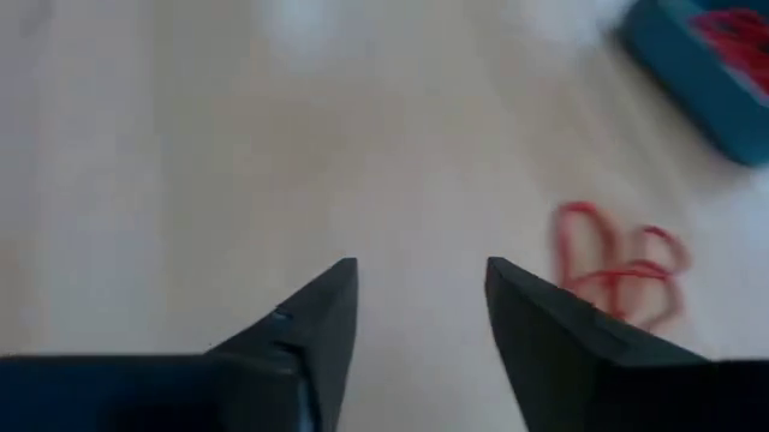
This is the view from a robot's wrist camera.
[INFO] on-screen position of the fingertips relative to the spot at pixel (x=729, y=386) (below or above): Above.
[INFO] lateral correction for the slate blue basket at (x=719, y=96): Right.
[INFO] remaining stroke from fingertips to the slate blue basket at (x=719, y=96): 15.2 centimetres.
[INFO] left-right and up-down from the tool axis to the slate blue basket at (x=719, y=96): Right by 19.5 centimetres, up by 4.1 centimetres.
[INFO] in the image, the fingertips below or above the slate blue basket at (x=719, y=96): Below.
